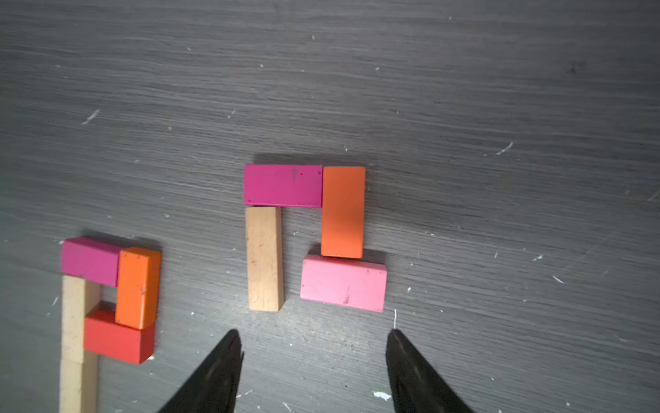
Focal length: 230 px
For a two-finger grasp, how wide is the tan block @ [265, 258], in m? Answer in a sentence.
The tan block @ [265, 258] is approximately 0.027m in width.
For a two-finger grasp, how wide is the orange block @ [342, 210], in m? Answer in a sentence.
The orange block @ [342, 210] is approximately 0.029m in width.
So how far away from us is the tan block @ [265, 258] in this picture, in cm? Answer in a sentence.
Seen from the camera, the tan block @ [265, 258] lies at a depth of 17.3cm.
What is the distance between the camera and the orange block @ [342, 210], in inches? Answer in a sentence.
From the viewpoint of this photo, the orange block @ [342, 210] is 6.3in away.
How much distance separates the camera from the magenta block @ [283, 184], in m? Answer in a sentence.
The distance between the lens and the magenta block @ [283, 184] is 0.168m.
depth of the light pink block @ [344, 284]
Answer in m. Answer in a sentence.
In this image, the depth of the light pink block @ [344, 284] is roughly 0.164m.
